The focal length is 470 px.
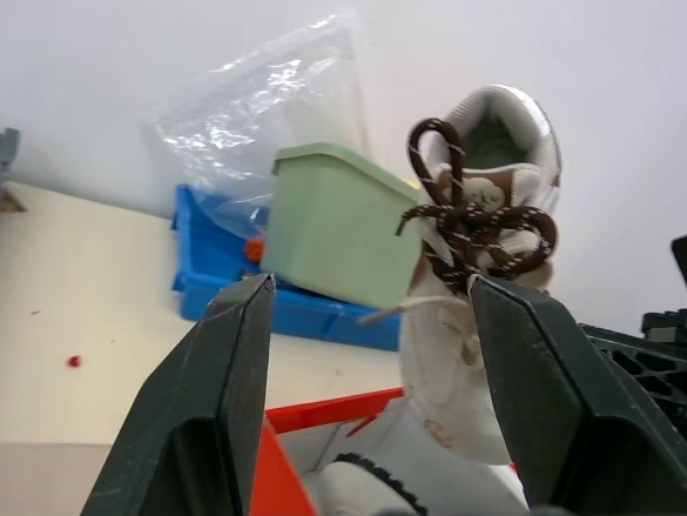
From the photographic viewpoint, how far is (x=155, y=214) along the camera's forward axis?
2.015ft

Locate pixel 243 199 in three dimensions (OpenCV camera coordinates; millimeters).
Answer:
(-128, -75, 593)

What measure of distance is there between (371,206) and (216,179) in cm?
21.3

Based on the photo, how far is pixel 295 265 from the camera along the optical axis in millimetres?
477

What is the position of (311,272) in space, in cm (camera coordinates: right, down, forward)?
(-3.3, 1.5, 48.2)

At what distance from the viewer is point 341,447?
1.211 ft

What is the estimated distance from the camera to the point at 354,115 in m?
0.648

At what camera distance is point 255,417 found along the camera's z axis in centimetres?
7.7

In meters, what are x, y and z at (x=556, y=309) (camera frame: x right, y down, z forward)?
(0.035, 0.009, 0.076)

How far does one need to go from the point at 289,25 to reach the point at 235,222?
9.96 inches

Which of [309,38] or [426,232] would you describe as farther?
[309,38]

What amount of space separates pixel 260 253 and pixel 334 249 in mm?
134

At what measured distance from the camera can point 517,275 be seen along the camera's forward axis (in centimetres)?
13.6

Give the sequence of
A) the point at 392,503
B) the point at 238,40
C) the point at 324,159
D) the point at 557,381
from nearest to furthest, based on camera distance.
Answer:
the point at 557,381, the point at 392,503, the point at 324,159, the point at 238,40

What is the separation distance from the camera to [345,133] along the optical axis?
25.59 inches

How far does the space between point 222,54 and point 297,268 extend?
0.950 ft

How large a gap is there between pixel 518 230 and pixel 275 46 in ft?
1.716

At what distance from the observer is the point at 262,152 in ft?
1.957

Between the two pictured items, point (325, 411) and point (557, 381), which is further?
point (325, 411)

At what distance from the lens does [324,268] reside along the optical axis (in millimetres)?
488

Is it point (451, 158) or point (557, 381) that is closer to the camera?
point (557, 381)

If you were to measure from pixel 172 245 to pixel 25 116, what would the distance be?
21.7 cm

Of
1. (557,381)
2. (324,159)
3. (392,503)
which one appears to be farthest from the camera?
(324,159)
